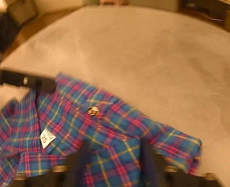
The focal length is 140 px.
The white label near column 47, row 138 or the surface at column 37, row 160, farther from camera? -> My answer is the white label near column 47, row 138.
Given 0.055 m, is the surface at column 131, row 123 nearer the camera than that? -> No
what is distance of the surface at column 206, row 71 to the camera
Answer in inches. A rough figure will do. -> Its depth is about 7 in.
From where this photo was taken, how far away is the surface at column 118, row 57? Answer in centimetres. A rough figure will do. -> Maybe 23 cm.
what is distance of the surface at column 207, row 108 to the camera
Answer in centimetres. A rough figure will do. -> Somewhere near 14 cm.
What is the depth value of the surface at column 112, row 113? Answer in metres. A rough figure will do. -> Somewhere near 0.14 m.
